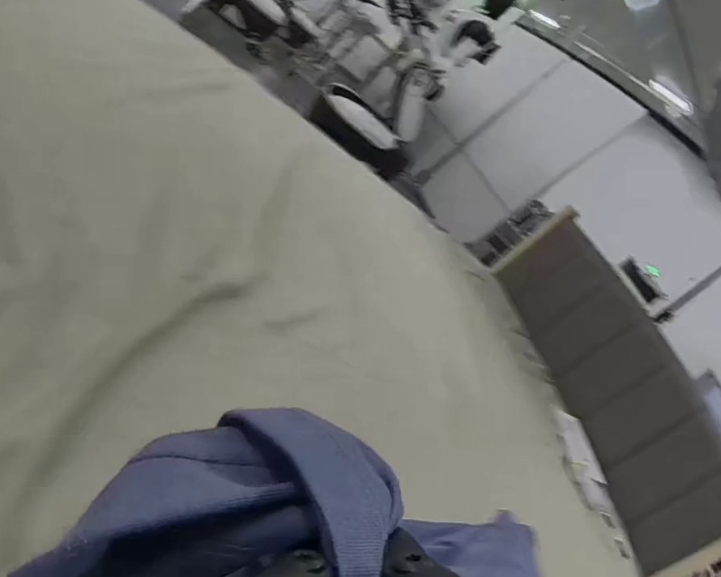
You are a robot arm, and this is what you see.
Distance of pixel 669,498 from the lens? About 893 millimetres.
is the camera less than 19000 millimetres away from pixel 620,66 Yes.
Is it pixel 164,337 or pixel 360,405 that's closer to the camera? Pixel 164,337.
